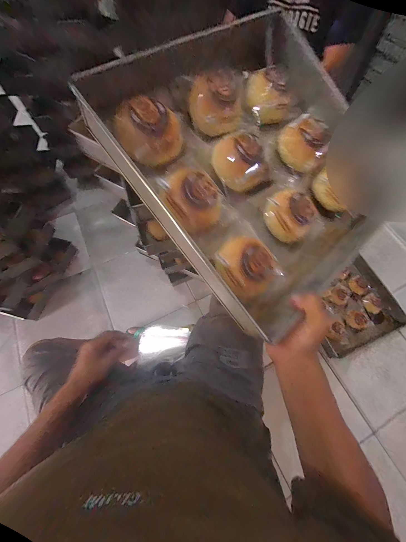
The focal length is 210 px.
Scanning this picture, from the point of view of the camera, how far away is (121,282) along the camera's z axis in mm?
1091

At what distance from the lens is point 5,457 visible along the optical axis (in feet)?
1.145

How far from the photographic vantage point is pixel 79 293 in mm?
1058

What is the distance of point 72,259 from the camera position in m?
1.085

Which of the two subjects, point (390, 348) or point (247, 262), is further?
point (390, 348)

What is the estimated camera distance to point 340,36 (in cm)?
64.7

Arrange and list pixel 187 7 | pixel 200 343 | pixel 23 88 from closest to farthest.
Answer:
pixel 200 343, pixel 23 88, pixel 187 7

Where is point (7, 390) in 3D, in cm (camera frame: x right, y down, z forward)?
(-83.5, 50.9, 88.8)

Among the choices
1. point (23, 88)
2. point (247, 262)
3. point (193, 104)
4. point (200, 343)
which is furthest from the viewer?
point (23, 88)

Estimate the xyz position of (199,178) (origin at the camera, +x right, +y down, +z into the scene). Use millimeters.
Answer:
(-6, -137, 307)

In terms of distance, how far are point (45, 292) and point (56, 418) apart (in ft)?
2.434

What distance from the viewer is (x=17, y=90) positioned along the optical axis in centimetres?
85.0

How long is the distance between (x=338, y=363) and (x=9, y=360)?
1.440 metres

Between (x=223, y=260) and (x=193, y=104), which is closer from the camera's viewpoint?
(x=223, y=260)

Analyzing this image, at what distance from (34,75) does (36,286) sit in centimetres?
85.6

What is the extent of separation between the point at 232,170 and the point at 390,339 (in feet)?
3.500

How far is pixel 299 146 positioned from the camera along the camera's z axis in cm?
37.5

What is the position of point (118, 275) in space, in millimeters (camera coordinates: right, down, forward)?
(-441, 24, 1090)

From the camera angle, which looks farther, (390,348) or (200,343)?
(390,348)

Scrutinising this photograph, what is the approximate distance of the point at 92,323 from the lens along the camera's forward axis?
1.044 metres

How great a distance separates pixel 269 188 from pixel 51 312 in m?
1.121

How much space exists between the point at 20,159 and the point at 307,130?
1.278 meters

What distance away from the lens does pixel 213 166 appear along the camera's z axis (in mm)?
342
